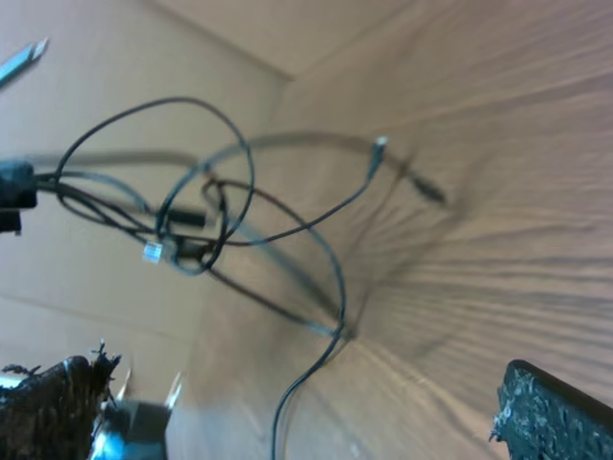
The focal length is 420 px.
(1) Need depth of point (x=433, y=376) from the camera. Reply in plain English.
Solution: About 28.4 centimeters.
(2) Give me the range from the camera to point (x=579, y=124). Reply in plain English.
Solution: I'd estimate 24.5 centimeters.
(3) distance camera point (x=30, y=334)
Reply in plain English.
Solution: Maybe 77.8 centimeters.
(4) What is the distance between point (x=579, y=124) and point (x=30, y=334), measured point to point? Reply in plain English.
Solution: The distance is about 90.6 centimeters.
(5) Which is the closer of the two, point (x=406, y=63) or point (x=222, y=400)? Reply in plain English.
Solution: Point (x=406, y=63) is closest.
